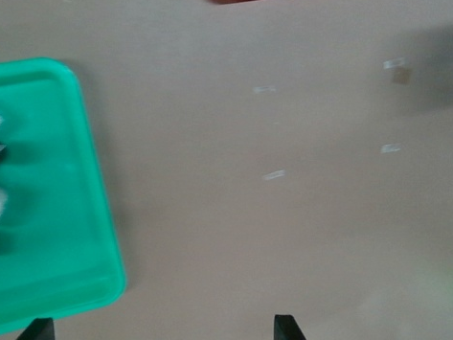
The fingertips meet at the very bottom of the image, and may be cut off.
Ignoring sideways offset, the tray at (56,267) is ahead of the fingertips along the approach axis by 34.0 cm.
In the photo, the tray at (56,267) is found to the left of the gripper.
